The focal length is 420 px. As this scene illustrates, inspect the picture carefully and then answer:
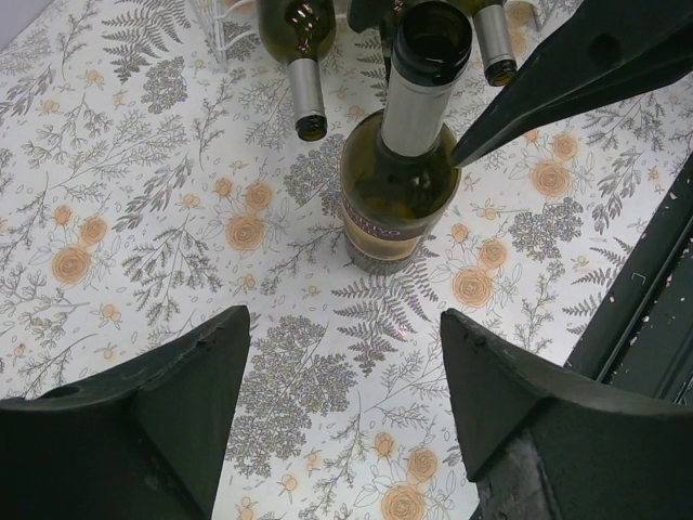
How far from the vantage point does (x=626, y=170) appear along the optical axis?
1.470ft

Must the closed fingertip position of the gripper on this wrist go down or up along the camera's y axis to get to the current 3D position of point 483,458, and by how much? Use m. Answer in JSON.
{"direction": "down", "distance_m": 0.028}

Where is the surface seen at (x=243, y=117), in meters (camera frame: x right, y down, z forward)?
(-0.116, -0.162, 0.466)

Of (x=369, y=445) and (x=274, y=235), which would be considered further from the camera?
(x=274, y=235)

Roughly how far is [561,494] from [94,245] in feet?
1.570

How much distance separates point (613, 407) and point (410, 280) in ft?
1.186

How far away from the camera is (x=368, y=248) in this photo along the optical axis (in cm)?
31.5

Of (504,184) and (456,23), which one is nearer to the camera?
(456,23)

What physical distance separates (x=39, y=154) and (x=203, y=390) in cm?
49.1

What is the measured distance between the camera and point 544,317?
41.7 cm

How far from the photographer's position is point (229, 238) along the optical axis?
437 millimetres

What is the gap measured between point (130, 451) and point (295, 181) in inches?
15.69

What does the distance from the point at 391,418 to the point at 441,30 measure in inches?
13.33

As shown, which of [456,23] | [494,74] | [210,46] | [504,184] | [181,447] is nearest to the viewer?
[181,447]

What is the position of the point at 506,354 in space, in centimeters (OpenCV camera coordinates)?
(3.7, 2.1, 10.0)

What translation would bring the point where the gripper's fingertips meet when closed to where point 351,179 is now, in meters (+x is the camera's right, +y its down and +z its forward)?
(0.004, -0.069, 0.097)

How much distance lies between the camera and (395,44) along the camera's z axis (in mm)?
152

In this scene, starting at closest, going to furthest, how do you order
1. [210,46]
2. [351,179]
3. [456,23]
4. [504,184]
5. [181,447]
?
[181,447] → [456,23] → [351,179] → [504,184] → [210,46]

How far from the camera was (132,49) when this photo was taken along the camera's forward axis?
485 mm

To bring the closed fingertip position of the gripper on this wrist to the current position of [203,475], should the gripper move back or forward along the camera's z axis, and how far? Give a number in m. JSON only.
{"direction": "back", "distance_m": 0.045}

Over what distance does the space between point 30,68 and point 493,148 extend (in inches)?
22.01

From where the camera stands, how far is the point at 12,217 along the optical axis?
0.444 metres

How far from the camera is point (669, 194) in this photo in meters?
0.447

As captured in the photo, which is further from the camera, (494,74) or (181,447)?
(494,74)

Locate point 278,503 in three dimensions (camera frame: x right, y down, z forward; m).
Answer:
(-0.064, 0.220, 0.385)

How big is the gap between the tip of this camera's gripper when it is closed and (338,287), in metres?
0.276

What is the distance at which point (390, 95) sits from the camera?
0.585 ft
